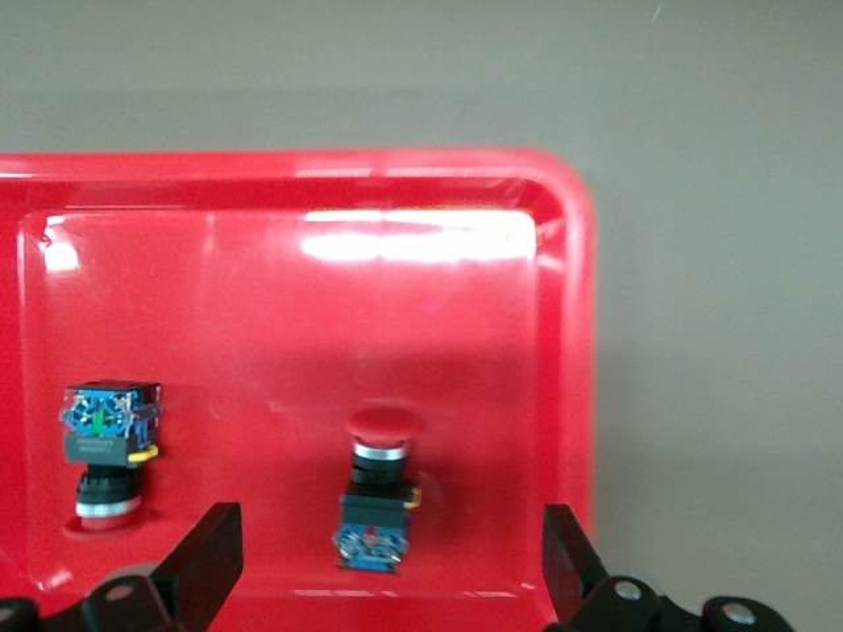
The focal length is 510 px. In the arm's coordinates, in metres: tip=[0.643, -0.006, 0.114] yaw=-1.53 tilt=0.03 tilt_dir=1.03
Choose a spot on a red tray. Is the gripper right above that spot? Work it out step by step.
Red tray: pixel (294, 290)
Where the gripper would land: (412, 418)
Error right in the image ≈ -0.063 m
Error up in the image ≈ 0.073 m
Image right, in the arm's axes = (cos(yaw), sin(yaw)) = (cos(-1.53), sin(-1.53)) = (0.041, -0.999)
Image up, in the arm's axes = (-sin(yaw), cos(yaw)) = (0.999, 0.041)
Move = error right × image right + error up × image up = -0.063 × (0.041, -0.999) + 0.073 × (0.999, 0.041) = (0.070, 0.066) m
Goal = tip + move = (0.643, -0.006) + (0.070, 0.066) = (0.713, 0.060) m
Distance to move = √(0.070² + 0.066²) = 0.096 m
Lined up (within 0.02 m)? 0.096 ≥ 0.02, so no
